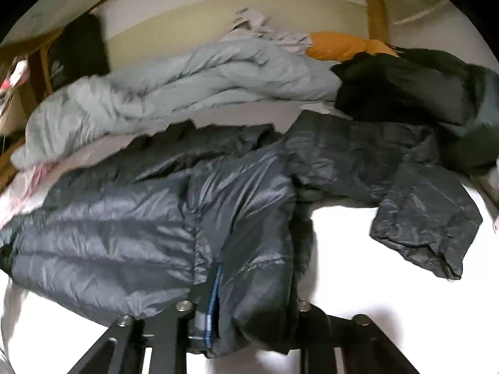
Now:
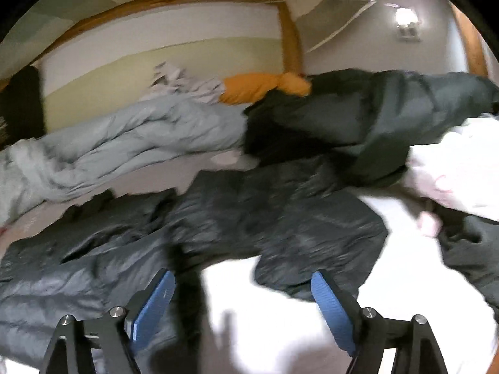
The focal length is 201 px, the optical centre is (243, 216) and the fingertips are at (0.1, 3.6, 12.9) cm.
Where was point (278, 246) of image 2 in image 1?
[396, 202]
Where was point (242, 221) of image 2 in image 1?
[355, 169]
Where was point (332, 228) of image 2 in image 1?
[442, 198]
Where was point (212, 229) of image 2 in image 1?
[327, 168]
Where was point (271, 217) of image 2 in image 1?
[380, 173]
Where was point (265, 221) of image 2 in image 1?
[374, 175]
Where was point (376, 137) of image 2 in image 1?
[479, 124]
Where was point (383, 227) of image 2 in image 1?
[478, 213]
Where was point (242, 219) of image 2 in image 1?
[355, 166]
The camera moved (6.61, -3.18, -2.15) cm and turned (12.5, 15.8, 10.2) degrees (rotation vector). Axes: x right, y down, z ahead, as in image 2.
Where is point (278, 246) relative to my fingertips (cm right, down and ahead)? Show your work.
Match in image 1: (396, 202)
Lens distortion: too large to triangulate
Depth by eye ≈ 21.6 cm
Right of the camera ≈ 3.9 cm
Down from the camera ≈ 3.3 cm
Offset = (right, down, depth) − fingertips = (3.9, 3.3, 21.6) − (0.1, 3.6, 12.9) = (3.8, -0.3, 8.7) cm
Between the fingers? no
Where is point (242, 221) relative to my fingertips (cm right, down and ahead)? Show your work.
Match in image 1: (355, 169)
Lens distortion: too large to triangulate
Depth by eye ≈ 27.3 cm
Right of the camera = (x − centre x) × depth / focal length = (242 − 243) × 27.3 / 201 = -0.1 cm
Down from the camera = (y − centre y) × depth / focal length = (221 − 216) × 27.3 / 201 = 0.7 cm
Offset = (right, down, depth) − fingertips = (-0.1, 0.7, 27.3) − (0.1, 3.6, 12.9) = (-0.2, -2.9, 14.4) cm
Between the fingers? no
